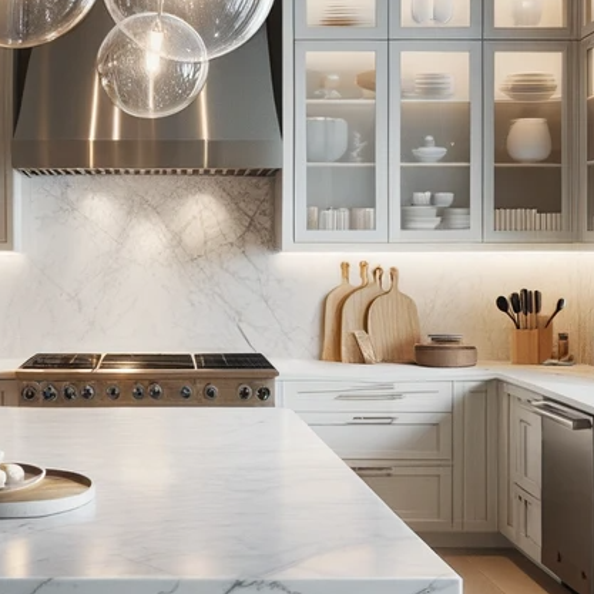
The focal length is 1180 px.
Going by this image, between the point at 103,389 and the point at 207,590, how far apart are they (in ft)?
10.2

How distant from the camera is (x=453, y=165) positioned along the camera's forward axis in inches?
220

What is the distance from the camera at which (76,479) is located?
2484 mm

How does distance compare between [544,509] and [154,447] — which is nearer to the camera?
[154,447]

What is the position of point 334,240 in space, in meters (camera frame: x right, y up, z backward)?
(0.16, 0.26, -5.48)

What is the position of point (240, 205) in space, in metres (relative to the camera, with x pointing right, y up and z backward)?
(-0.28, 0.45, -5.77)

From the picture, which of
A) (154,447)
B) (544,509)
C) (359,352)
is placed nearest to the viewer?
(154,447)

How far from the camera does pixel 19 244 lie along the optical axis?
17.9 ft

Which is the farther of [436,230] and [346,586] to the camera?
[436,230]

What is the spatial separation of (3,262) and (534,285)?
2.63 metres

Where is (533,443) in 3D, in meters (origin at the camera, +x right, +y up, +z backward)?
(0.95, -0.60, -4.95)

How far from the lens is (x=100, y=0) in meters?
5.45

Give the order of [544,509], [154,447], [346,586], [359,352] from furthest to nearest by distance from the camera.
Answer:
[359,352] → [544,509] → [154,447] → [346,586]

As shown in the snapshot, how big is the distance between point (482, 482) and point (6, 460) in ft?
10.1

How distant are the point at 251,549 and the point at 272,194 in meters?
3.77

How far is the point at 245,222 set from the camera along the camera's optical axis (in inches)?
227

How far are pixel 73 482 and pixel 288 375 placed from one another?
2.77 meters

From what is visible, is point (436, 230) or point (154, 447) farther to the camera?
point (436, 230)

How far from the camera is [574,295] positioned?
19.3 feet

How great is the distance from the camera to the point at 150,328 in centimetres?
574

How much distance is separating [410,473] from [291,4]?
2.18m

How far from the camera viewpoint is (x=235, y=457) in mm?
2985

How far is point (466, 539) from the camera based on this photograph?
550 cm
